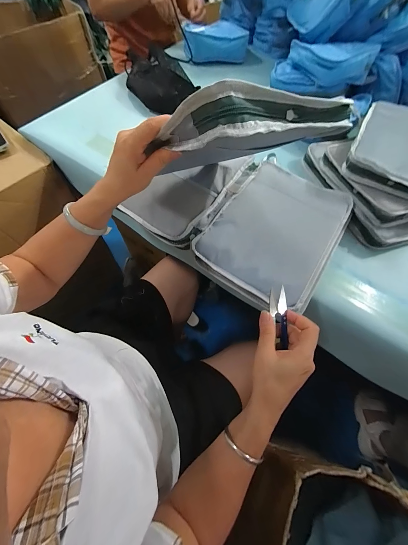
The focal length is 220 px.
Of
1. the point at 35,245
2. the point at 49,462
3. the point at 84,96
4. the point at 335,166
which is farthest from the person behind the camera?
the point at 84,96

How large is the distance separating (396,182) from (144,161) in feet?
1.566

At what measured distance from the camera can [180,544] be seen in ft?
0.740

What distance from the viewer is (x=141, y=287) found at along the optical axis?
0.593 meters

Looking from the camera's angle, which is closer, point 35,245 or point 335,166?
point 35,245

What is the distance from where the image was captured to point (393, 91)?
618 millimetres

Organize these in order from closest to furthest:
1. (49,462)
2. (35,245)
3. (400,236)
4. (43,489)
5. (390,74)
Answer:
(43,489) < (49,462) < (35,245) < (400,236) < (390,74)

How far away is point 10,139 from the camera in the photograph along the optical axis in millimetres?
627

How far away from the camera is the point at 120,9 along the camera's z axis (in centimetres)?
76.2

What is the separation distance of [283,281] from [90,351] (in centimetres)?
32.2

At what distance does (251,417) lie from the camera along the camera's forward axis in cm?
27.2

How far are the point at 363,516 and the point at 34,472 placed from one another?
617 mm

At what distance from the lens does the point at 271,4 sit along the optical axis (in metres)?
0.744

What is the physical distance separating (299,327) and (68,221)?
1.218 ft

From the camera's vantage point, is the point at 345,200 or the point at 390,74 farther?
the point at 390,74

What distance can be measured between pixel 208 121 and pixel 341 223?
36.7 cm

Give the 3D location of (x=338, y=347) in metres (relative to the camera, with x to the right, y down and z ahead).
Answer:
(0.250, 0.140, 0.414)

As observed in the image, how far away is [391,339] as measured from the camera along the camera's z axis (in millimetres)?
374

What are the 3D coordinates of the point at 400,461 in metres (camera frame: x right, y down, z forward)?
(0.585, 0.563, 0.664)

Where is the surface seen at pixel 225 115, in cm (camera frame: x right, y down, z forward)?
(1.9, -13.9, 19.7)

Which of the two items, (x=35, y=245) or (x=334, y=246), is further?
(x=334, y=246)

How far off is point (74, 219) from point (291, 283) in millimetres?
374

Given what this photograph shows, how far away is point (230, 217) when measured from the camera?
1.518ft
